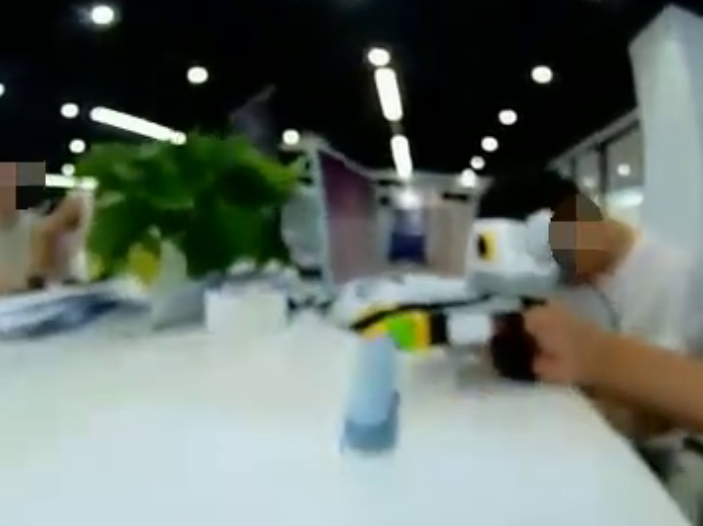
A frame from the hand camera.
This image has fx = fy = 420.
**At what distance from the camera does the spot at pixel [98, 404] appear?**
Roughly 23.7 centimeters

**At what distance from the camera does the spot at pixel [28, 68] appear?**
Roughly 306.9 centimeters

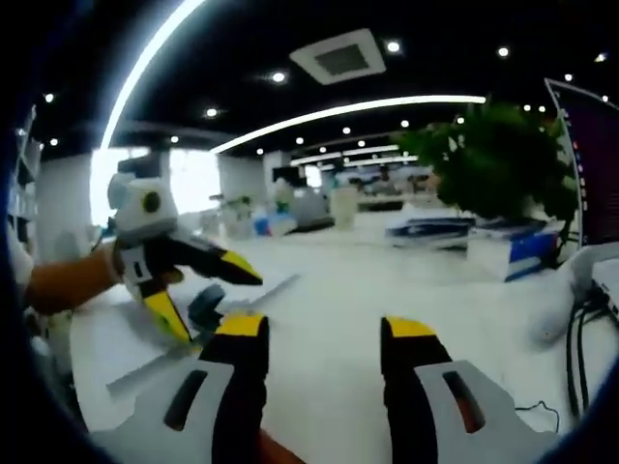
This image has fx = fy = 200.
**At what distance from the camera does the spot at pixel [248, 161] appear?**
Roughly 569.7 centimeters

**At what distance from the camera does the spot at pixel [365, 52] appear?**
Roughly 174.1 centimeters

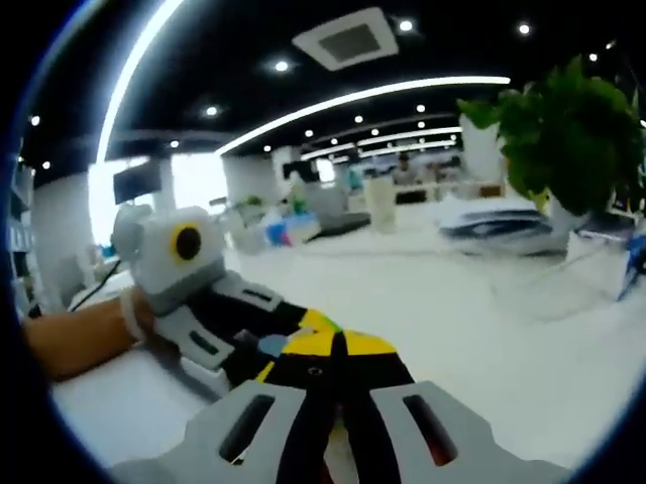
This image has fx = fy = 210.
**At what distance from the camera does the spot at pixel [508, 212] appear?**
Roughly 33.7 centimeters

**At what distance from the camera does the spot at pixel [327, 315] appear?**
Roughly 20.4 centimeters

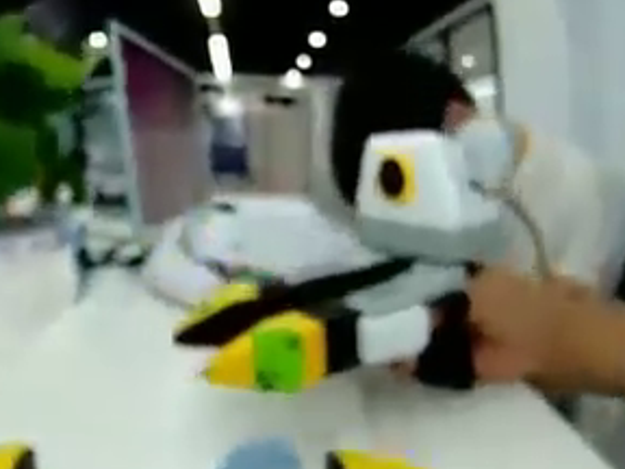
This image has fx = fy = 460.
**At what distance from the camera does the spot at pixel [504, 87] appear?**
Roughly 274.7 centimeters

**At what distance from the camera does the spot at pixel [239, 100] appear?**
Roughly 565.6 centimeters

